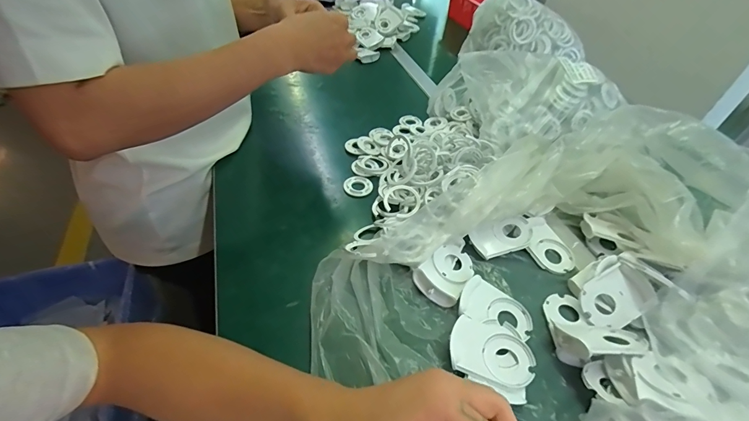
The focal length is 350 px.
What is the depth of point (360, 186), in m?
0.538
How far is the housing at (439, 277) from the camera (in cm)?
43.0
